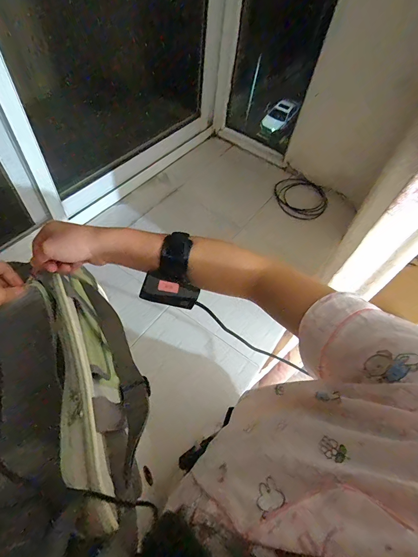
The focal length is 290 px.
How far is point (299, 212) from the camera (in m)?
0.907
